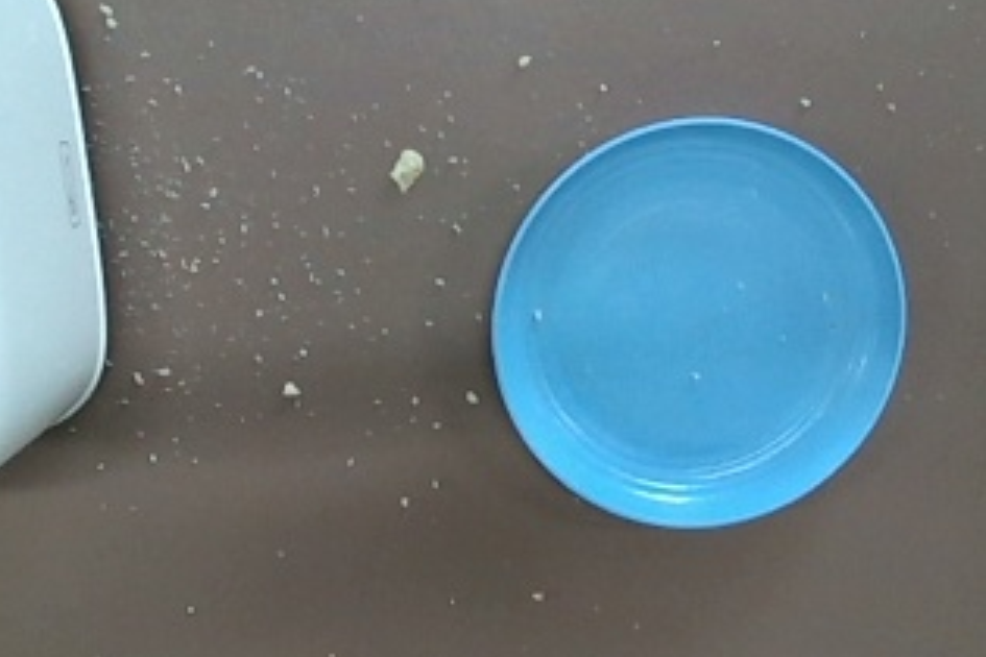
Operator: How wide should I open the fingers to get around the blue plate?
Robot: approximately 19.8 centimetres
